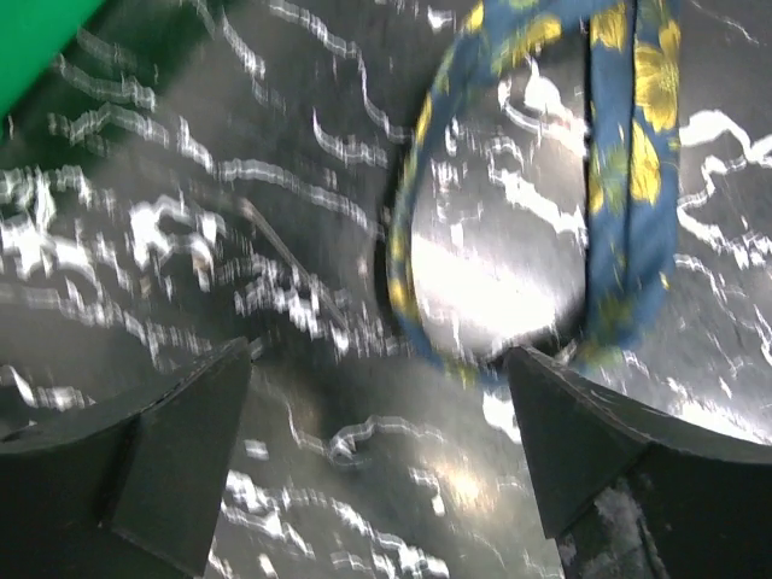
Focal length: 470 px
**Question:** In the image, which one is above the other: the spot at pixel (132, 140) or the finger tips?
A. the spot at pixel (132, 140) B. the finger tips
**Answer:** A

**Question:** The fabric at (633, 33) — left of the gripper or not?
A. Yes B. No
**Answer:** B

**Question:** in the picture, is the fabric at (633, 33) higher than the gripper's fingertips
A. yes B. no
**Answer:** A

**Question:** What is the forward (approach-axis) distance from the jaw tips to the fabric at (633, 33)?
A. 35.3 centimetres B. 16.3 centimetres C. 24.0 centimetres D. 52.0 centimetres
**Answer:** B

